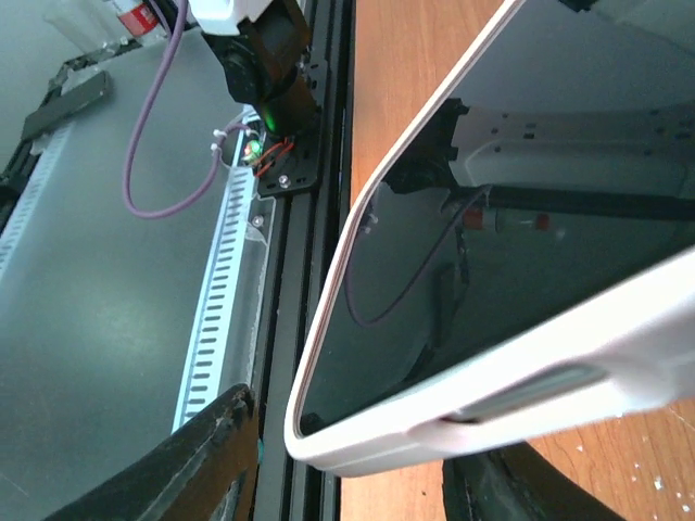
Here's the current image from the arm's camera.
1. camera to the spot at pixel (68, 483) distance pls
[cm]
roughly 37.5 centimetres
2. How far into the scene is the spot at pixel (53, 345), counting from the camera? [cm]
roughly 46.4 centimetres
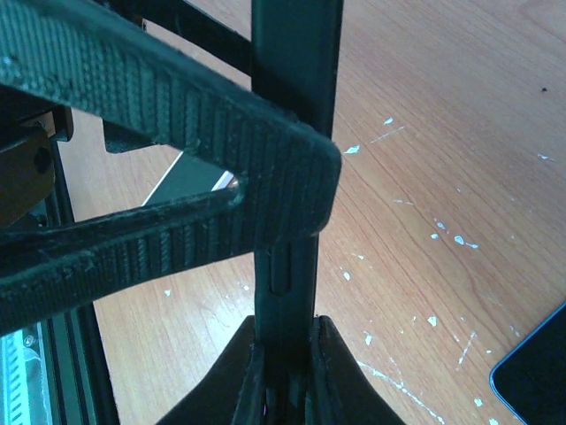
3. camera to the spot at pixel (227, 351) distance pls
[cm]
roughly 7.1 centimetres
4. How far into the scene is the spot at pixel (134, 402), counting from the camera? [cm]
roughly 32.0 centimetres
